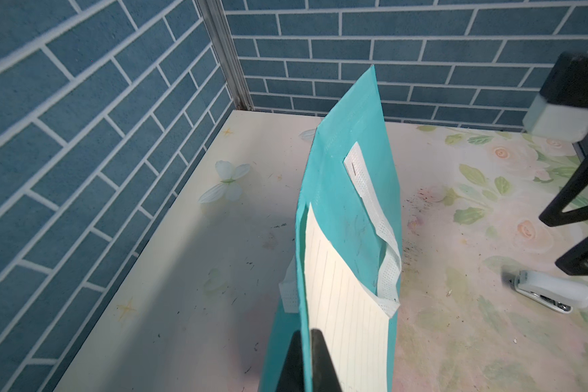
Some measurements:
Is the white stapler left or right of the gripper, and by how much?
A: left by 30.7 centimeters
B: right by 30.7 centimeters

B

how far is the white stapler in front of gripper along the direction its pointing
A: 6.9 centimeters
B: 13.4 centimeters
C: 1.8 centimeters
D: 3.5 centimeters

B

